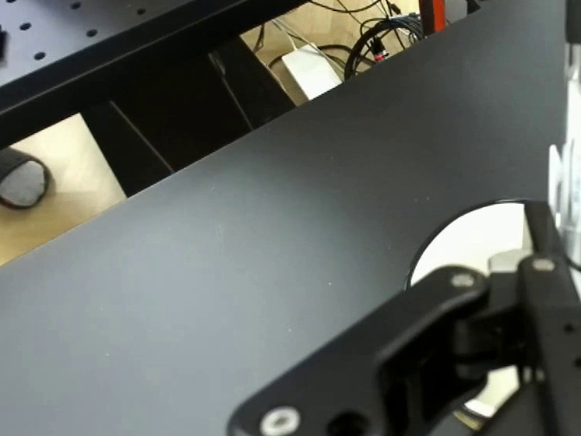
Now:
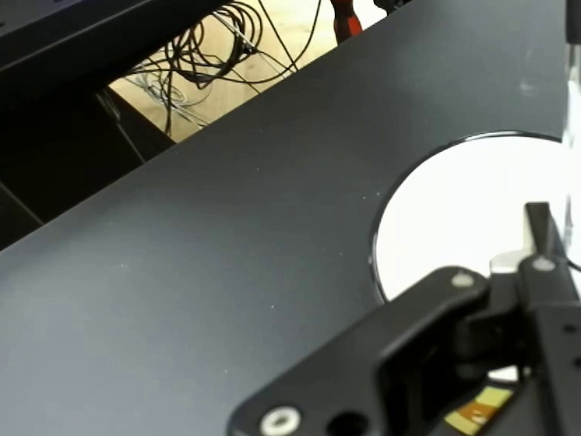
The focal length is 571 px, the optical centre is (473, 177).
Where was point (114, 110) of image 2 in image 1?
[220, 65]
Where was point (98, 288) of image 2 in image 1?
[200, 242]
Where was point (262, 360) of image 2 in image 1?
[316, 327]
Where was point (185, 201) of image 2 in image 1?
[271, 177]
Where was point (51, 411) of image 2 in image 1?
[161, 335]
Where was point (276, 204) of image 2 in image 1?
[343, 193]
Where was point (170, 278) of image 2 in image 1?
[254, 244]
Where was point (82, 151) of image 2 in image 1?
[192, 99]
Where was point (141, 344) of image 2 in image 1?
[228, 295]
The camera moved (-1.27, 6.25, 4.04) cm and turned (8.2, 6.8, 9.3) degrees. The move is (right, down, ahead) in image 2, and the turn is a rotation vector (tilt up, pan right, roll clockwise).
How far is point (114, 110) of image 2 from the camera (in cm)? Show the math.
Same point in image 1: (220, 65)
Lens distortion: small
Without the rotation = (220, 65) rotated by (-8.2, -6.8, -9.3) degrees = (129, 193)
Disparity in y = 193 − 110 = 83 px
Pixels from centre = 193 − 177 = 16 px
Depth = (focal length × move down − pixels from centre × move ahead) / disparity = (571 × 6.25 − 16 × 4.04) / 83 = (3568.75 − 64.64) / 83 = 3504.11 / 83 = 42.2 cm
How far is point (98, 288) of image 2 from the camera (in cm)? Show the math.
Same point in image 1: (200, 242)
Lens distortion: small
Without the rotation = (200, 242) rotated by (-8.2, -6.8, -9.3) degrees = (123, 388)
Disparity in y = 388 − 288 = 100 px
Pixels from centre = 388 − 177 = 211 px
Depth = (focal length × move down − pixels from centre × move ahead) / disparity = (571 × 6.25 − 211 × 4.04) / 100 = (3568.75 − 852.44) / 100 = 2716.31 / 100 = 27.2 cm
